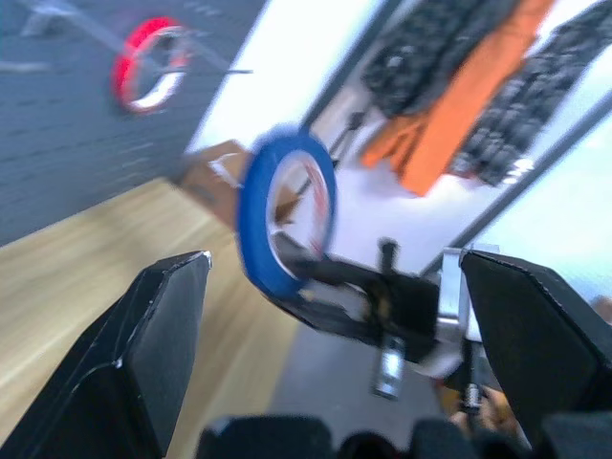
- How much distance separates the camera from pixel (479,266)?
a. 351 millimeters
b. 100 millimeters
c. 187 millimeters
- b.
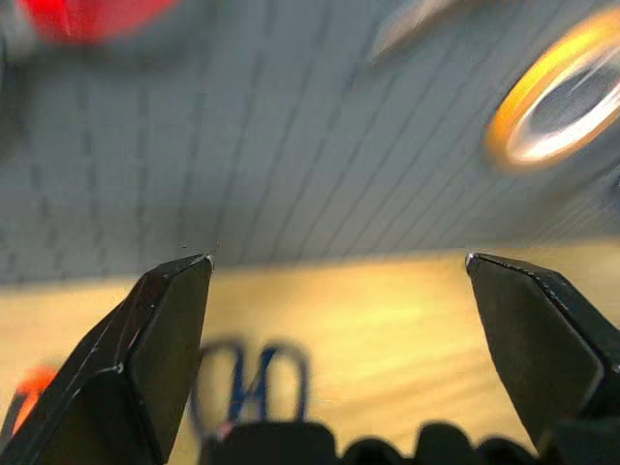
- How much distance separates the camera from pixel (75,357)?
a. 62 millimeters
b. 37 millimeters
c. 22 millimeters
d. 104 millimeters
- a.
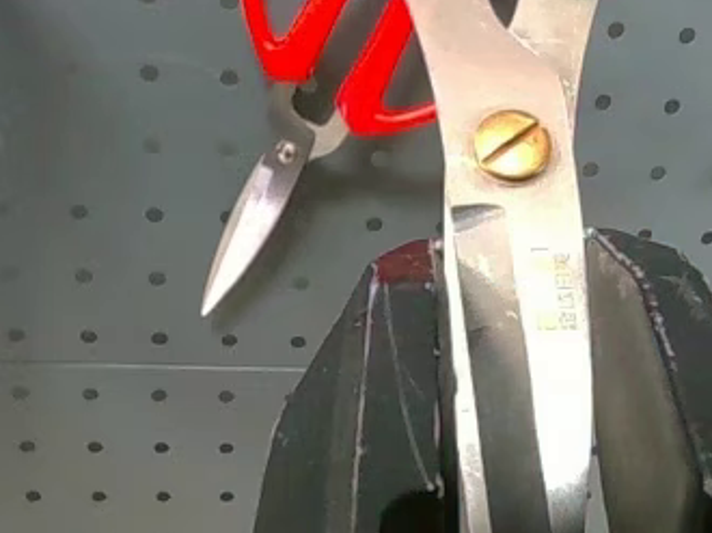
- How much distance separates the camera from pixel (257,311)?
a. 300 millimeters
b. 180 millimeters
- a.
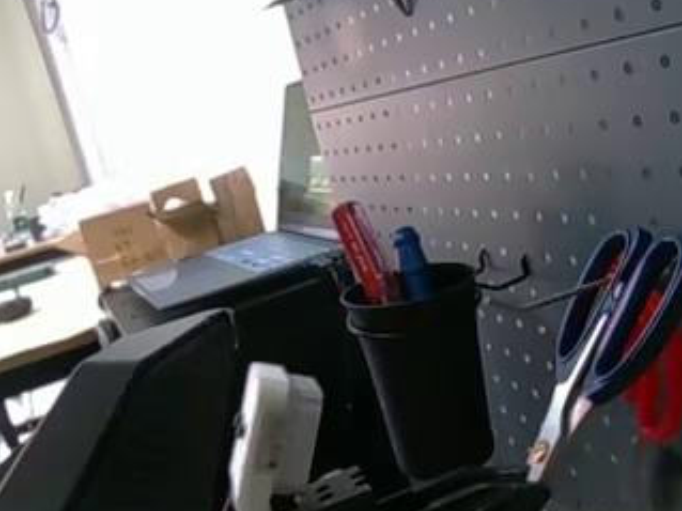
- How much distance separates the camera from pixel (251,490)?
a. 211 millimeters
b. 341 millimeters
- b.
